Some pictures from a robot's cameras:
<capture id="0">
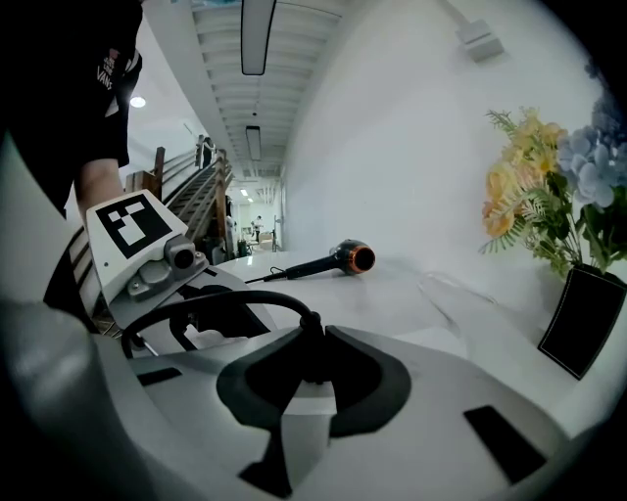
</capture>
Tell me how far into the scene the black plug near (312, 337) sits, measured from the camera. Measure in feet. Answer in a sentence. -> The range from the camera to the black plug near (312, 337) is 0.3 ft.
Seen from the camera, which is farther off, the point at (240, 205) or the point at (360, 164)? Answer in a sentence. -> Of the pair the point at (240, 205) and the point at (360, 164), the one farther out is the point at (240, 205).
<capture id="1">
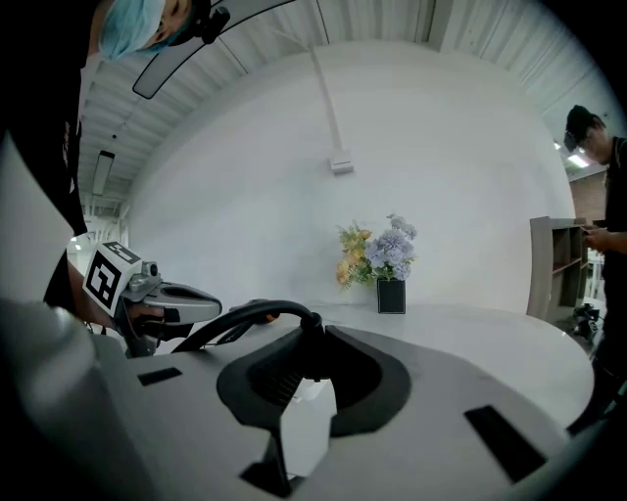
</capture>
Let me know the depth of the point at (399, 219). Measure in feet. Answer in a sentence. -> The point at (399, 219) is at a depth of 1.2 ft.
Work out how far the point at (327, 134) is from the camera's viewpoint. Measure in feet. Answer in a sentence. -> Along the camera's viewing axis, the point at (327, 134) is 1.9 ft out.
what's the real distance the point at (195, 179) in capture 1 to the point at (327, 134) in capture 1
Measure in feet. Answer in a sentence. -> Measured point to point, the point at (195, 179) in capture 1 and the point at (327, 134) in capture 1 are 3.1 ft apart.
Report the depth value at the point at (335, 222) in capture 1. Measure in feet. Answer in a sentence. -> From the lens, the point at (335, 222) in capture 1 is about 2.0 ft away.
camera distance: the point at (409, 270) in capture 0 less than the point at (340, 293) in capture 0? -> no
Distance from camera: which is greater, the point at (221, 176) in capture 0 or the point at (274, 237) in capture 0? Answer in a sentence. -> Of the point at (221, 176) in capture 0 and the point at (274, 237) in capture 0, the one farther from the camera is the point at (274, 237) in capture 0.
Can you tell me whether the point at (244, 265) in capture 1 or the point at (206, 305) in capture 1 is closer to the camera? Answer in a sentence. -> Measured from the camera, the closer of the point at (244, 265) in capture 1 and the point at (206, 305) in capture 1 is the point at (206, 305) in capture 1.
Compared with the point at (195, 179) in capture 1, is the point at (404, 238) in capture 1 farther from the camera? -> no
